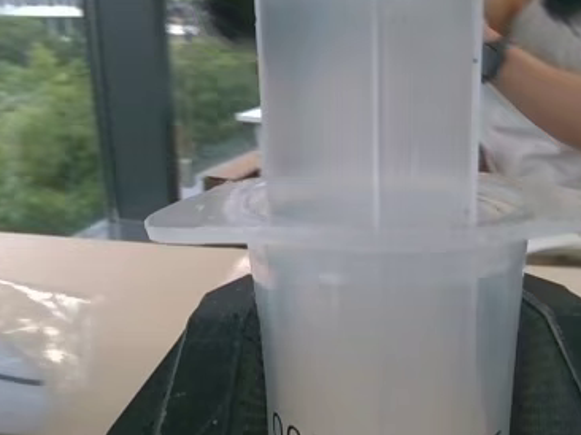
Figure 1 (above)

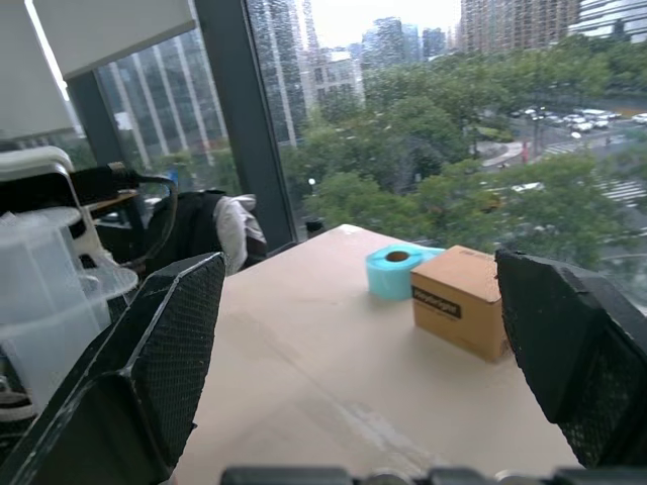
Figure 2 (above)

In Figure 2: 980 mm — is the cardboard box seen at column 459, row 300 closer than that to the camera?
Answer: Yes.
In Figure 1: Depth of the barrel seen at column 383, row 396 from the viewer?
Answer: That's 73 mm.
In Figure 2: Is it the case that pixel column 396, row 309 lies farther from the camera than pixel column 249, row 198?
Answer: No.
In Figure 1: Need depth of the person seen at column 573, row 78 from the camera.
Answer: Estimated at 862 mm.
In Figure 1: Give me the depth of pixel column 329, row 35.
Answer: 76 mm.
